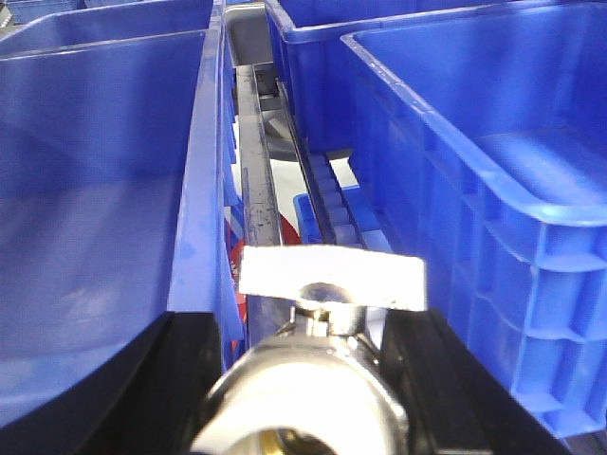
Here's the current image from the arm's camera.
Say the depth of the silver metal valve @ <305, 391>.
8.6 cm, roughly.
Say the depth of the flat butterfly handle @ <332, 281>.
10.5 cm, roughly.
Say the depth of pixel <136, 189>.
58.3 cm, roughly.
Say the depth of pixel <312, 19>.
86.4 cm, roughly.
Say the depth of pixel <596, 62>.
57.7 cm, roughly.
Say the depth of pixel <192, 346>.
9.4 cm, roughly.
